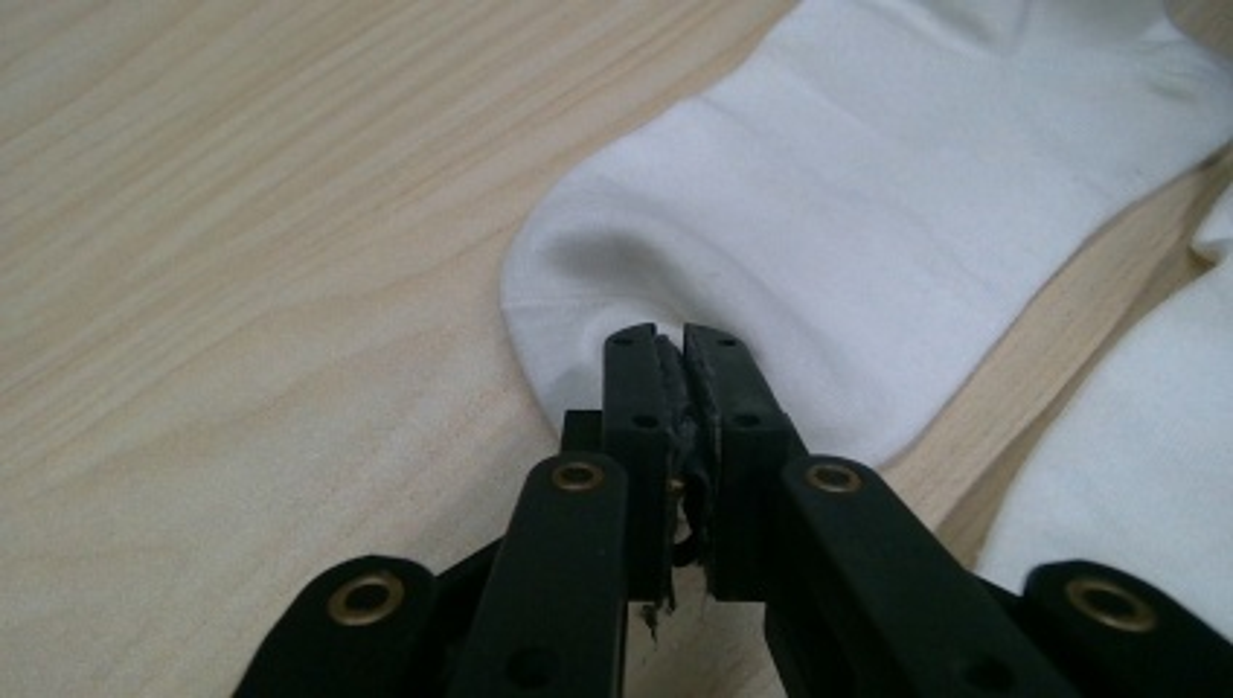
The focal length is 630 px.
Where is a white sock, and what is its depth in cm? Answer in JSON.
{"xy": [844, 210], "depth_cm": 13.1}
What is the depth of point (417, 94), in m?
0.14
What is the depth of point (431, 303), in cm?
12.2
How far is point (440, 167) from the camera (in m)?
0.14
